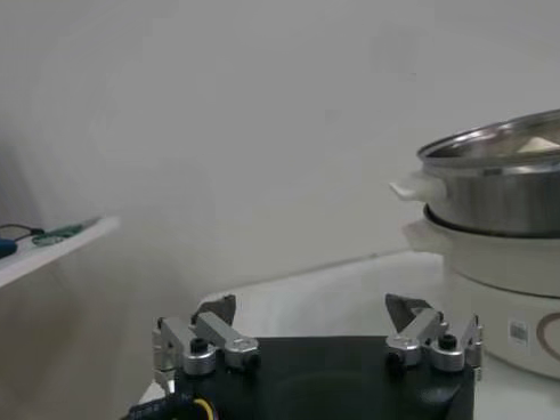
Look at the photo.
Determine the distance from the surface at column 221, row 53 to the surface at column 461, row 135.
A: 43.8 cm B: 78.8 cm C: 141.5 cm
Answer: A: 43.8 cm
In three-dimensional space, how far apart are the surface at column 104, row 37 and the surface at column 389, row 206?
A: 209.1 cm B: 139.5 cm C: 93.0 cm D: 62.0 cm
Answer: D: 62.0 cm
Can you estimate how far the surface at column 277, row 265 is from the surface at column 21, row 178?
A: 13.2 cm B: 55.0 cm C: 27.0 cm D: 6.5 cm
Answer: B: 55.0 cm
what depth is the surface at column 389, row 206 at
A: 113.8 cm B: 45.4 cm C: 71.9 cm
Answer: C: 71.9 cm
